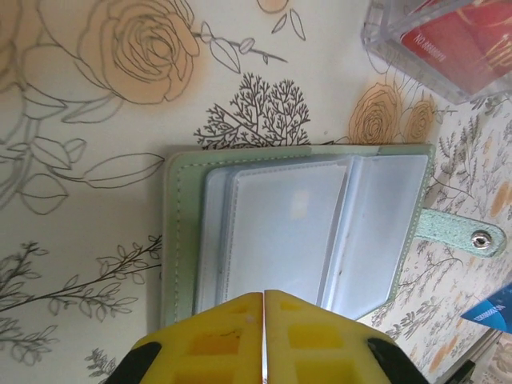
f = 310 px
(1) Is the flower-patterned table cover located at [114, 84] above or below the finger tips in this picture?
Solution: above
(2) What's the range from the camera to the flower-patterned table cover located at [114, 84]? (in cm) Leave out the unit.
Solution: 7.4
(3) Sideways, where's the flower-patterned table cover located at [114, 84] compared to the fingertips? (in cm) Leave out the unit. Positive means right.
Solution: -3.6
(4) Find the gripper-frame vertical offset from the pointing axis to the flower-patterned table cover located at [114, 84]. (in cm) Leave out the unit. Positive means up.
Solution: 6.3
